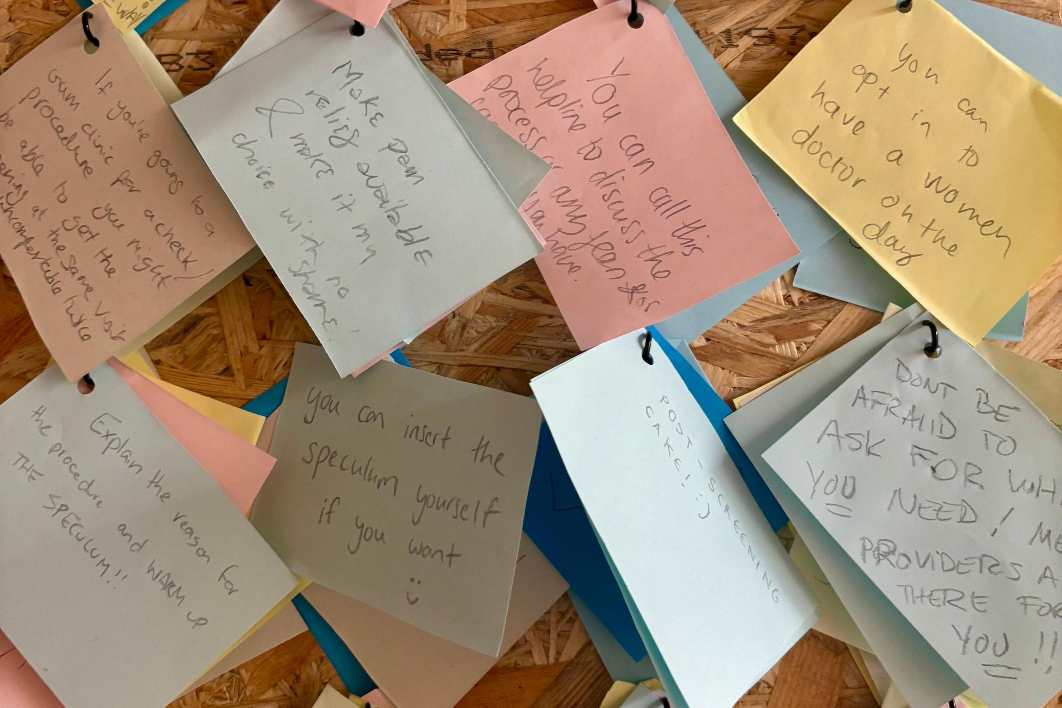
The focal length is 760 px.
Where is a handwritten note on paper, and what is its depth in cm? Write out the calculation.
Pixel: (358, 186)
Endpoints: (256, 59), (450, 307)
Size in the image = sqrt((450 - 256)^2 + (307 - 59)^2) = 315 px
Real size ≈ 10.9 cm
Distance = focal length * real size / size in the image = 760 * 10.9 / 315 = 26.3 cm
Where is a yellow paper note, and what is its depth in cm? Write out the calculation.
Pixel: (204, 403)
Endpoints: (122, 358), (259, 433)
Size in the image = sqrt((259 - 122)^2 + (433 - 358)^2) = 156 px
Real size ≈ 6.2 cm
Distance = focal length * real size / size in the image = 760 * 6.2 / 156 = 30.2 cm
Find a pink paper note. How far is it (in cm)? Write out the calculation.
Pixel: (205, 439)
Endpoints: (112, 359), (260, 488)
Size in the image = sqrt((260 - 112)^2 + (488 - 359)^2) = 196 px
Real size ≈ 7.7 cm
Distance = focal length * real size / size in the image = 760 * 7.7 / 196 = 29.9 cm
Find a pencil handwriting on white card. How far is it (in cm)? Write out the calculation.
Pixel: (403, 492)
Endpoints: (288, 384), (509, 592)
Size in the image = sqrt((509 - 288)^2 + (592 - 384)^2) = 303 px
Real size ≈ 11.8 cm
Distance = focal length * real size / size in the image = 760 * 11.8 / 303 = 29.6 cm
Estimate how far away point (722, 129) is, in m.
0.271
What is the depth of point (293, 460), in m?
0.307
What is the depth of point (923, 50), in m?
0.264
